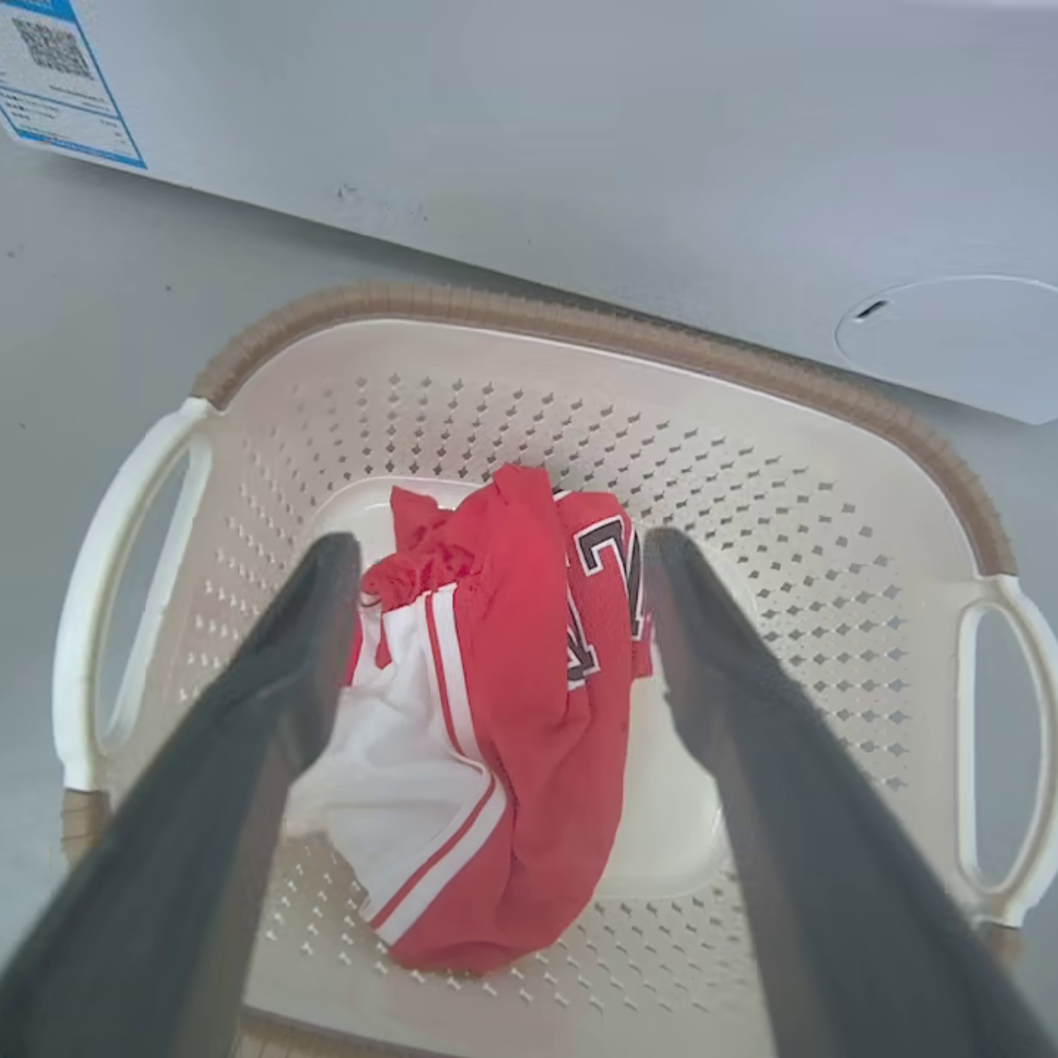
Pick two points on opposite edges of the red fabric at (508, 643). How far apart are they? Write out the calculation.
Real size ≈ 19.4 cm
Edges: (495, 473), (532, 949)
Apparent size = √((532 − 495)² + (949 − 473)²) = 477 px
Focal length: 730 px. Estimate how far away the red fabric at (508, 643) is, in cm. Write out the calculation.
Distance from the camera = focal length × real size ÷ apparent size = 730 × 19.4 ÷ 477 = 29.7 cm
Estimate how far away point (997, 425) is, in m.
0.47
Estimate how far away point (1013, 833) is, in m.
0.40
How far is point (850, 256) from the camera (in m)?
0.33
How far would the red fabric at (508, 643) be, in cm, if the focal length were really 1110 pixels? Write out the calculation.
Distance from the camera = focal length × real size ÷ apparent size = 1110 × 19.4 ÷ 477 = 45.1 cm
